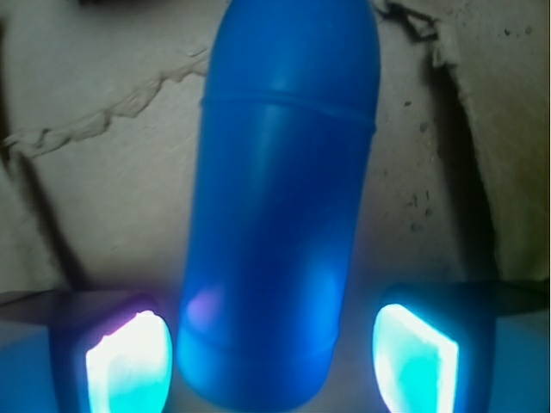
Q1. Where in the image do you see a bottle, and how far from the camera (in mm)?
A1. column 281, row 197, 54 mm

